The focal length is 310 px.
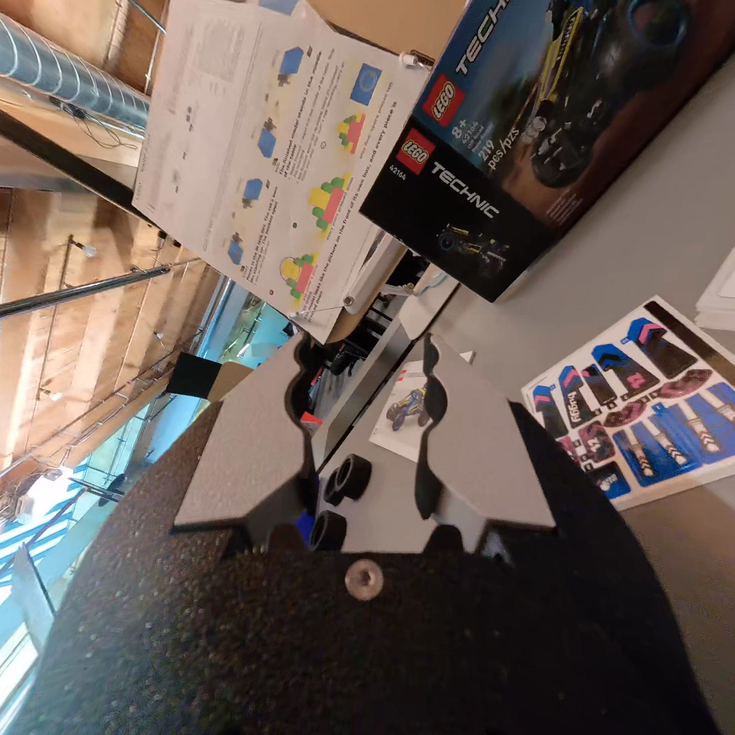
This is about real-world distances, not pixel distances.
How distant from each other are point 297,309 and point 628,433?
0.338 m

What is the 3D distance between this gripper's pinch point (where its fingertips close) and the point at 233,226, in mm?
347

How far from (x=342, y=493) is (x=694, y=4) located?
41.5 cm

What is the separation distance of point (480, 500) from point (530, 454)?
21 millimetres

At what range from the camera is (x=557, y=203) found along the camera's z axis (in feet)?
0.727

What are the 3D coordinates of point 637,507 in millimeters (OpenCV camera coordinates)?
(99, 51, 113)

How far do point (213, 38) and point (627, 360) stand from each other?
552 mm

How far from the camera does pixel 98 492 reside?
2.904 metres

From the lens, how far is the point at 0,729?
3.525 meters

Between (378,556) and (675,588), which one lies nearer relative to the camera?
(378,556)

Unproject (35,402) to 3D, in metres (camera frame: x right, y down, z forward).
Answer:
(-4.537, 0.478, 4.208)

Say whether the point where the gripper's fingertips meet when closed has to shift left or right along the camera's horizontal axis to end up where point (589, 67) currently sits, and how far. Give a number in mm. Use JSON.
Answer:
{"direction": "right", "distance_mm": 131}

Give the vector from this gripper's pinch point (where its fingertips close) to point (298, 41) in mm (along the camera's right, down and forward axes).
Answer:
(-73, -326, 169)

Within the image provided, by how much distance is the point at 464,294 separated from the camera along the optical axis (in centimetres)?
34.1

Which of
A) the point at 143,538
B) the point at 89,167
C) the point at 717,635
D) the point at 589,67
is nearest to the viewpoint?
the point at 143,538

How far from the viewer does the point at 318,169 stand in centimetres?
34.0

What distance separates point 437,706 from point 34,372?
5.774 meters

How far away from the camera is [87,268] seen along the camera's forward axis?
3872 millimetres

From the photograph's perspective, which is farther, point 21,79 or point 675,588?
point 21,79

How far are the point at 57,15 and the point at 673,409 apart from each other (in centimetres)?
393.2

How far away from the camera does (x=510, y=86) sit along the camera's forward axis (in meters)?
0.189

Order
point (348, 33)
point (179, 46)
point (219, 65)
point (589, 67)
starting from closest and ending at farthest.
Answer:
point (589, 67)
point (348, 33)
point (219, 65)
point (179, 46)

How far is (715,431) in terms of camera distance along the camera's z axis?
0.105 m

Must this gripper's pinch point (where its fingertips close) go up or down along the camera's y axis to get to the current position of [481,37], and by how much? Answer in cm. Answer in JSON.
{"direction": "up", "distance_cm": 17.7}

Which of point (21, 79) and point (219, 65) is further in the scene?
point (21, 79)

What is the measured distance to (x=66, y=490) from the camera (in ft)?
14.754

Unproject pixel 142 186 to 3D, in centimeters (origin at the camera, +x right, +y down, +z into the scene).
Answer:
(-35.2, -28.3, 48.2)
